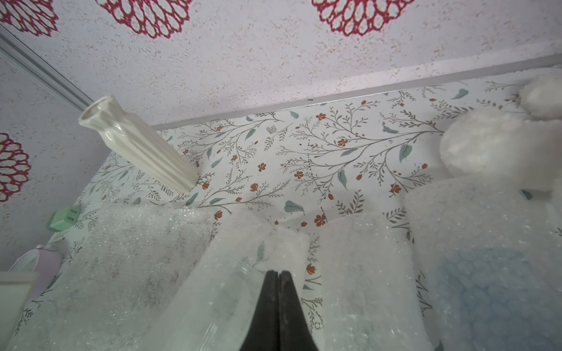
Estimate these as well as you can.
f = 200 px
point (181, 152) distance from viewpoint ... 0.464 meters.
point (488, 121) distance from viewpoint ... 0.202 meters.
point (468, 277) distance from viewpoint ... 0.155 meters.
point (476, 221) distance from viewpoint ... 0.172 meters.
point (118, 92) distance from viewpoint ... 0.526 meters.
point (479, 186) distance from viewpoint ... 0.189 meters.
